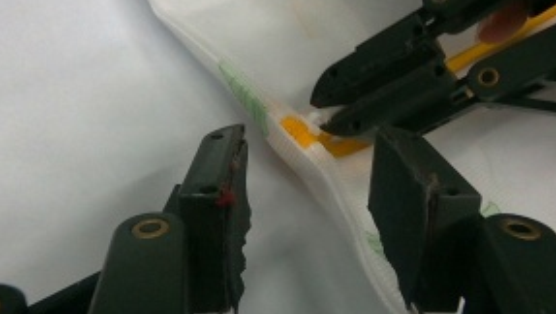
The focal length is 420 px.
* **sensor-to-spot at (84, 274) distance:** 0.12 meters.
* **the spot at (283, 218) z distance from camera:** 0.14 meters.
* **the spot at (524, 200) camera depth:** 0.17 meters.
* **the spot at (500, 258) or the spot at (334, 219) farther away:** The spot at (334, 219).
